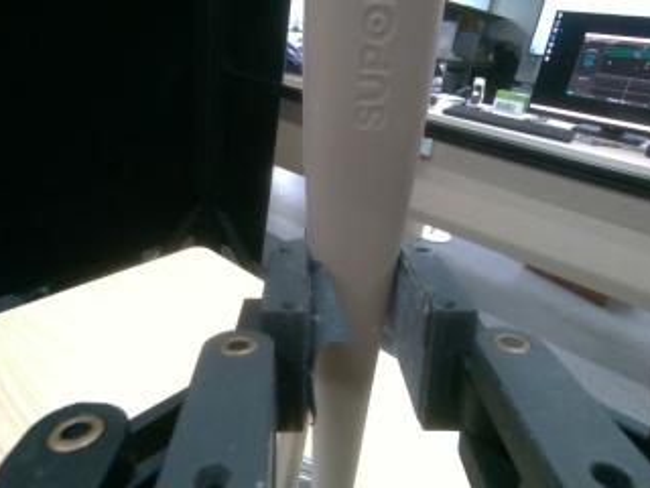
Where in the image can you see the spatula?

There isn't a spatula in this view.

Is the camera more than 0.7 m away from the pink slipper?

I can't see the pink slipper here.

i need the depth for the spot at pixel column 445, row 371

It's 0.08 m away.

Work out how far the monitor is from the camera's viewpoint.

Approximately 1.56 m.

